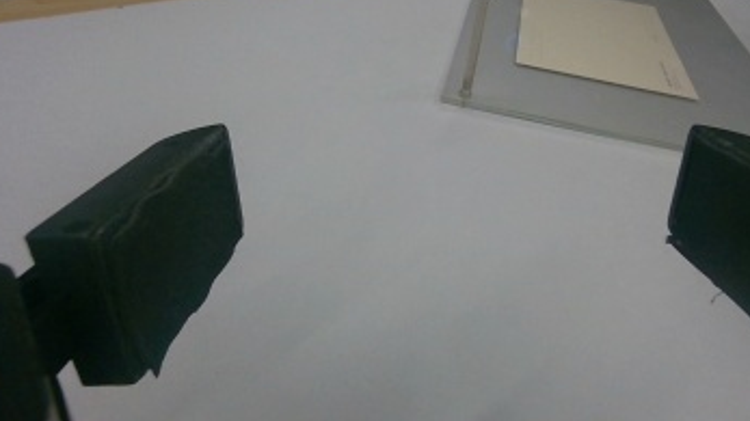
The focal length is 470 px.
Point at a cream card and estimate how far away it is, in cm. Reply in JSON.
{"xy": [599, 39], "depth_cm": 39.6}
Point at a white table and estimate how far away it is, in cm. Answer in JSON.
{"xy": [325, 121], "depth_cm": 26.6}
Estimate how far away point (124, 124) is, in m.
0.243
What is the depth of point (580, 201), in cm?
23.9
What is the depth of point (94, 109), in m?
0.250
